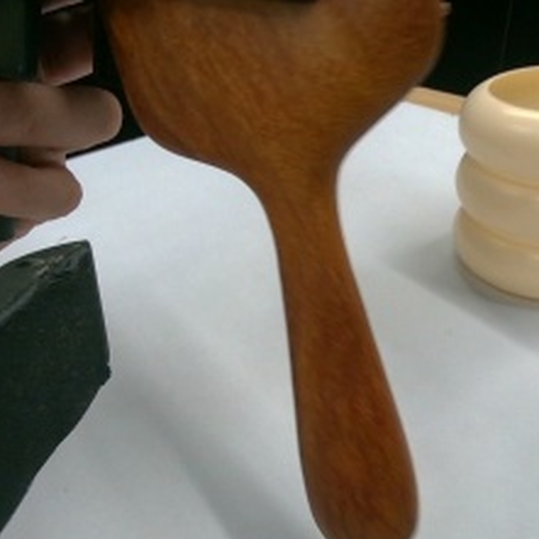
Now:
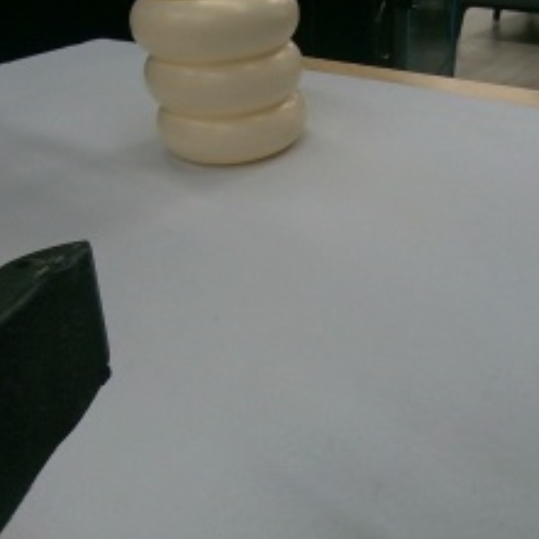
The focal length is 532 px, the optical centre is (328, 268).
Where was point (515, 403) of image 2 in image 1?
out of view
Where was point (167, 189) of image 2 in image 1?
[464, 326]
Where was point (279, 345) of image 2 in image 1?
out of view
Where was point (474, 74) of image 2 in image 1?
out of view
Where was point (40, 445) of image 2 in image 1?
on the gripper
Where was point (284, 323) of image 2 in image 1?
out of view
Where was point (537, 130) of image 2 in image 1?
out of view
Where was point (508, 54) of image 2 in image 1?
out of view
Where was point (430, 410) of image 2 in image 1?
out of view
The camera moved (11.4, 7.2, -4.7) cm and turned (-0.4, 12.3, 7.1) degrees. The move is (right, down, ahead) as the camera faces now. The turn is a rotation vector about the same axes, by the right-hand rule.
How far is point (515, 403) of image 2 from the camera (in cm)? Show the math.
Match in image 1: out of view, so can't triangulate
Estimated depth ≈ 18.1 cm
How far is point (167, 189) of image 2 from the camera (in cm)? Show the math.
Match in image 1: (464, 326)
Lens distortion: small
With the camera's turn undone = (464, 326) rotated by (0.4, -12.3, -7.1) degrees = (353, 311)
Shift in x = 353 − 167 = 186 px
Pixels from centre = 353 − 328 = 25 px
Depth = (focal length × move right − pixels from centre × move ahead) ÷ shift = (532 × 11.4 − 25 × (-4.7)) ÷ 186 = (6064.8 − (-117.5)) ÷ 186 = 6182.3 ÷ 186 = 33.2 cm
